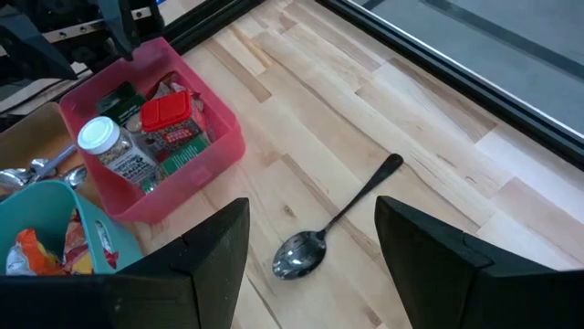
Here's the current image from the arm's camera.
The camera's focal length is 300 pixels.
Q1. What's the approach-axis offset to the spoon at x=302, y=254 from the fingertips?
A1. Roughly 17.5 centimetres

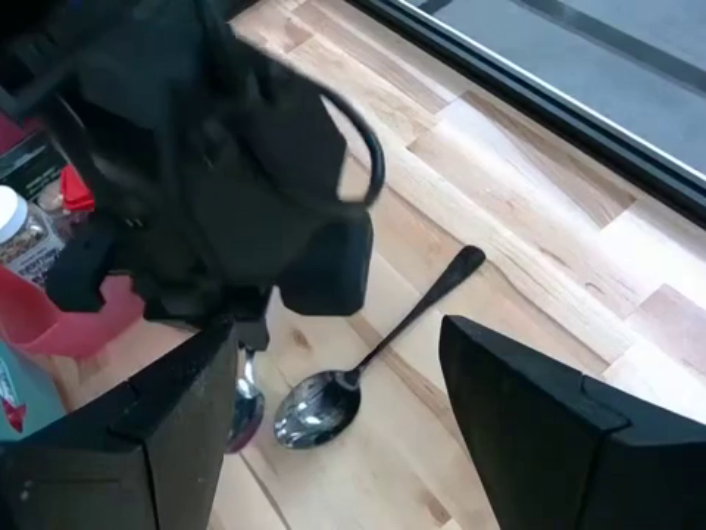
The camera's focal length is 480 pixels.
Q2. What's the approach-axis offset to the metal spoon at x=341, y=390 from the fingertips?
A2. Roughly 18.7 centimetres

